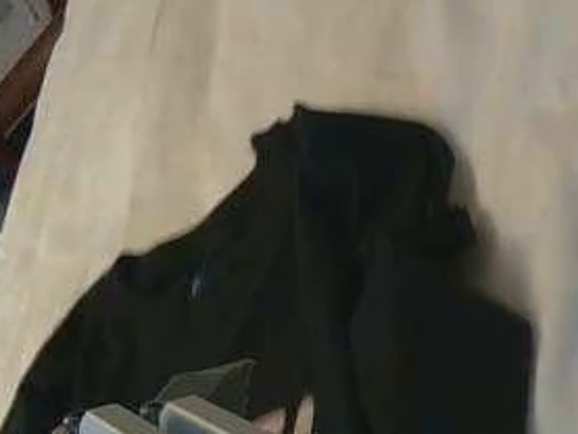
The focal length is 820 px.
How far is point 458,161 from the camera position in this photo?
431mm

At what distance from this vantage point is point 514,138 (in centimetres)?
40.4

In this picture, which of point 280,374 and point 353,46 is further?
point 353,46

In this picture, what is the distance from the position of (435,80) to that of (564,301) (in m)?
0.18

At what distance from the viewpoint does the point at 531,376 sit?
1.091ft

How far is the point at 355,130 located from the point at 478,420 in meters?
0.20

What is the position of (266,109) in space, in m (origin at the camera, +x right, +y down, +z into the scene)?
(-0.016, -0.082, 0.628)

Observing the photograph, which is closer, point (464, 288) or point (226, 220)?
point (464, 288)

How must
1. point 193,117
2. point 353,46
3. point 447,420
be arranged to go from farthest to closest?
point 193,117, point 353,46, point 447,420

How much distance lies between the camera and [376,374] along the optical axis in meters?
0.38

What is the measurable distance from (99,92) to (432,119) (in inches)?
24.50

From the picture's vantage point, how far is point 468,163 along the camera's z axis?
0.42 m

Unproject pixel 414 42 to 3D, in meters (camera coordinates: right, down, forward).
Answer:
(0.079, -0.109, 0.505)

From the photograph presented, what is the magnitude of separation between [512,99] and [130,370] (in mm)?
316

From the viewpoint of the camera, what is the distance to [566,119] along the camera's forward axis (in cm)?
37.9

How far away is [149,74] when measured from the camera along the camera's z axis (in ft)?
2.80

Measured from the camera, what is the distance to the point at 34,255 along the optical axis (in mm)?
905
